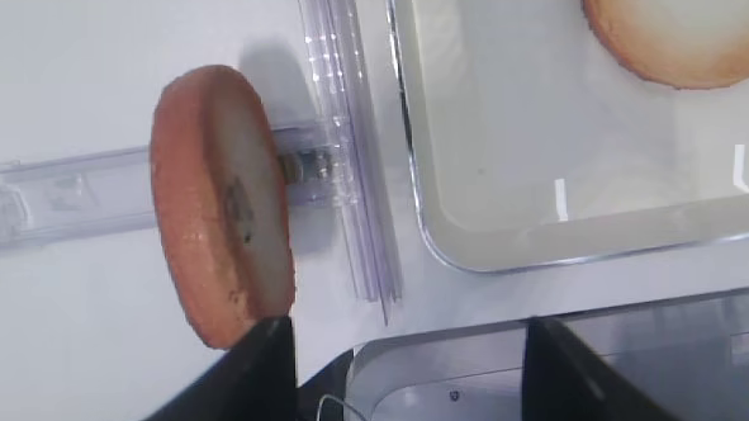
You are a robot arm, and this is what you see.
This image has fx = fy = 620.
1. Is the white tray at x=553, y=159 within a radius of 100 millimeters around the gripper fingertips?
nope
